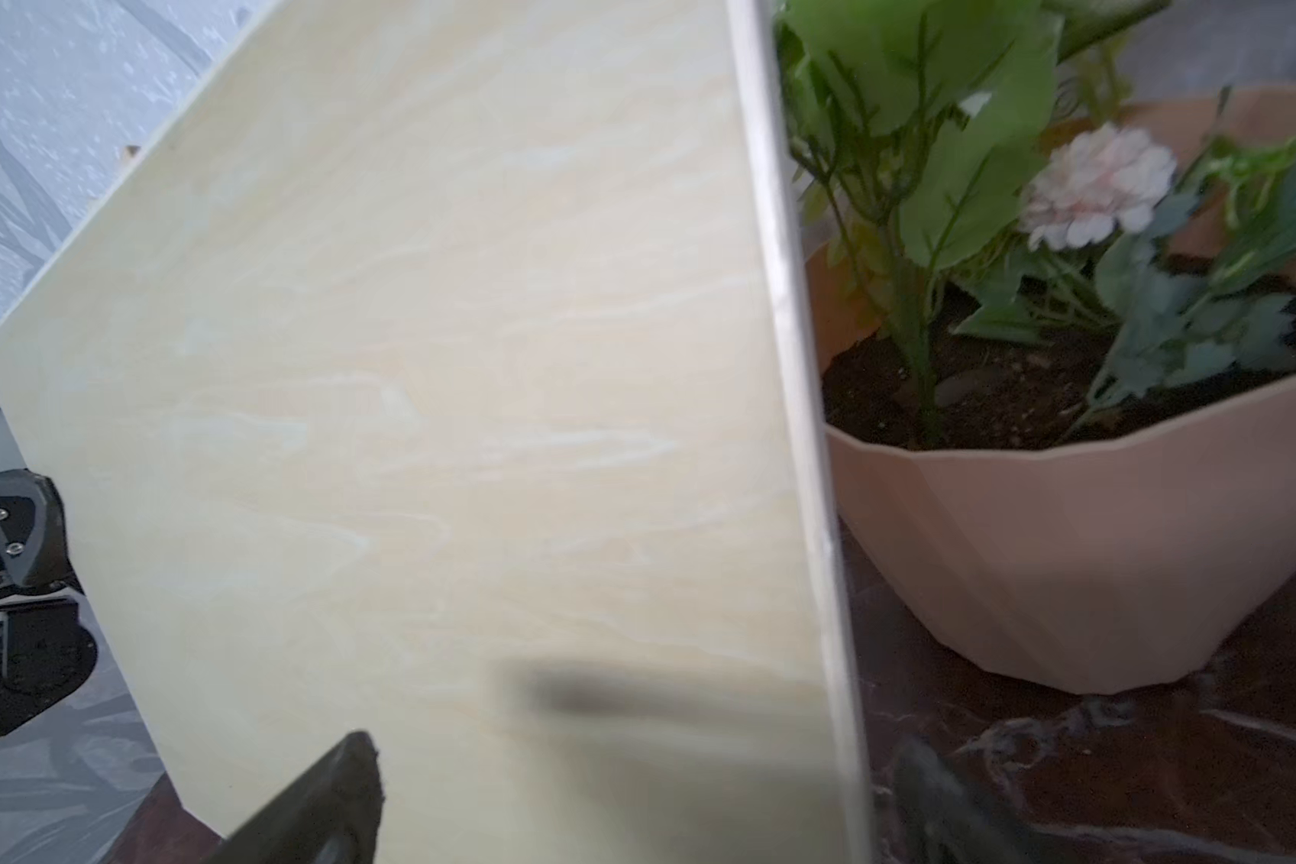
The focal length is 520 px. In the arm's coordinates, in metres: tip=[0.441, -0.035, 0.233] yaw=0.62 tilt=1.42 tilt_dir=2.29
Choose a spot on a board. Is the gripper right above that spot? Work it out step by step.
Board: pixel (431, 396)
Where the gripper would land: (666, 782)
Gap right in the image ≈ -0.015 m
Gap up in the image ≈ 0.048 m
Image right, in the arm's axes = (cos(yaw), sin(yaw)) = (cos(0.62), sin(0.62)) = (0.814, 0.581)
Image up, in the arm's axes = (-sin(yaw), cos(yaw)) = (-0.581, 0.814)
Move = gap right × image right + gap up × image up = -0.015 × (0.814, 0.581) + 0.048 × (-0.581, 0.814) = (-0.040, 0.030) m
Target = tip + move = (0.441, -0.035) + (-0.040, 0.030) = (0.401, -0.005) m
Distance to move = √((-0.040)² + 0.030²) = 0.050 m
Lined up (within 0.02 m)? 0.050 ≥ 0.02, so no
